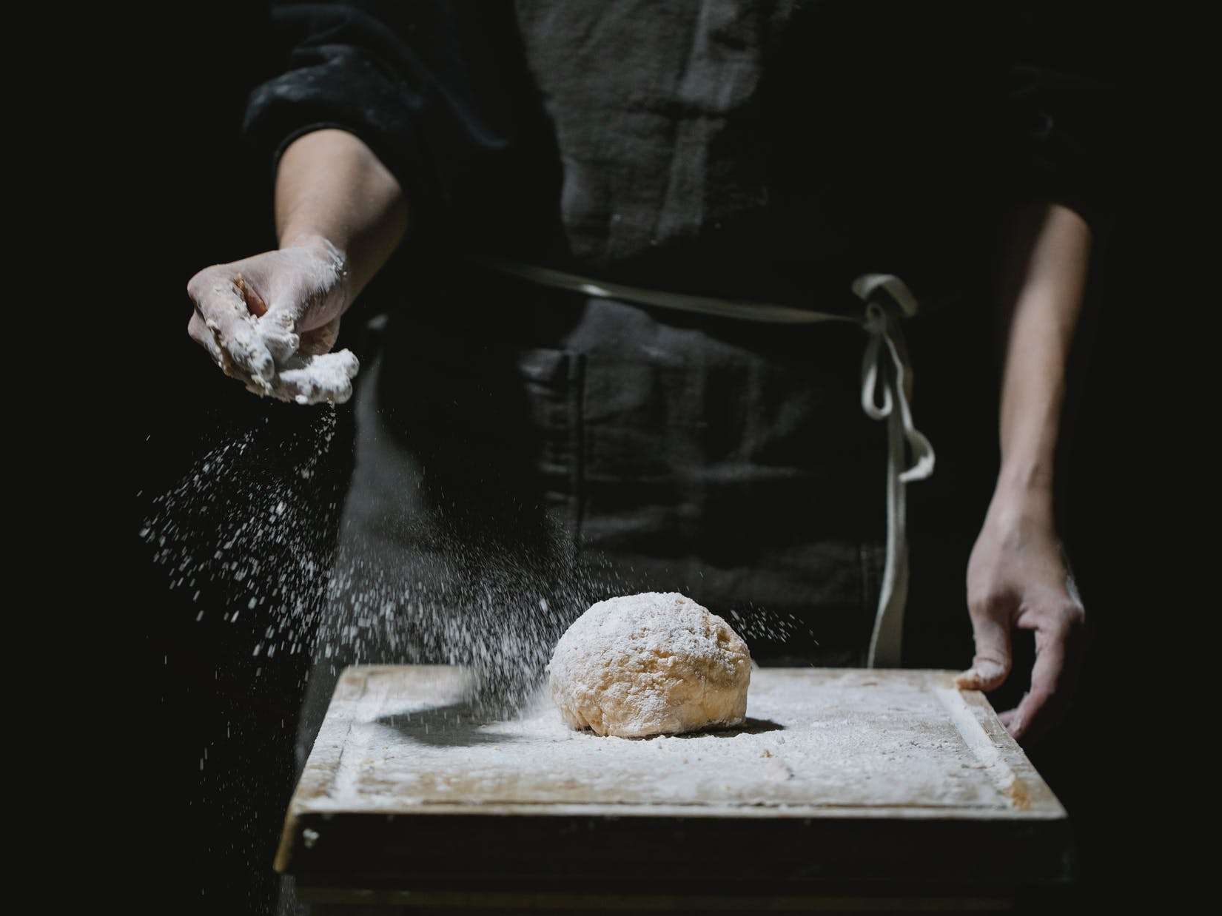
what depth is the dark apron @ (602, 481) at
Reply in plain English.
Around 1.46m.
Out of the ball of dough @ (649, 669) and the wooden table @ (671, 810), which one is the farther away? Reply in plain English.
That's the ball of dough.
